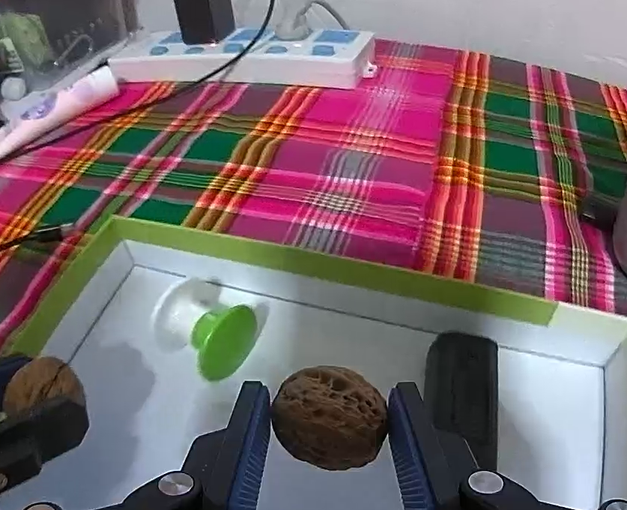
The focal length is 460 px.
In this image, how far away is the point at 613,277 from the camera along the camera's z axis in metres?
0.199

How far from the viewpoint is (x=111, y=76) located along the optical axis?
0.365 metres

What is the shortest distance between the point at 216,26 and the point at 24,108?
9.45 inches

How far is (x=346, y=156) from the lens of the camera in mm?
284

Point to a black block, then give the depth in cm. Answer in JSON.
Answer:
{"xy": [463, 388], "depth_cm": 14.9}

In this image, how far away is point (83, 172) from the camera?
302 millimetres

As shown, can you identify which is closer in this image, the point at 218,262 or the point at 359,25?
the point at 218,262

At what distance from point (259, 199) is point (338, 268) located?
3.73 inches

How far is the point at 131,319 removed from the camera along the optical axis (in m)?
0.206

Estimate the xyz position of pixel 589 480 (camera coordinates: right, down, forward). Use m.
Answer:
(0.104, 0.084, 0.136)

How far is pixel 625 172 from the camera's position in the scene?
0.264 metres

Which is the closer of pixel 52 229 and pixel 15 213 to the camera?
pixel 52 229

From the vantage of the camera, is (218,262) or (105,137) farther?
(105,137)

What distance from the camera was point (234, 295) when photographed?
8.31 inches

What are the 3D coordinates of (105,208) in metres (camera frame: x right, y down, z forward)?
(-0.130, -0.030, 0.268)

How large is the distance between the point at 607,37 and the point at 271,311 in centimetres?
44.5

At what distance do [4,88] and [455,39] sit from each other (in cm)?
51.5

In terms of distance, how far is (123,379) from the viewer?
18.4 centimetres
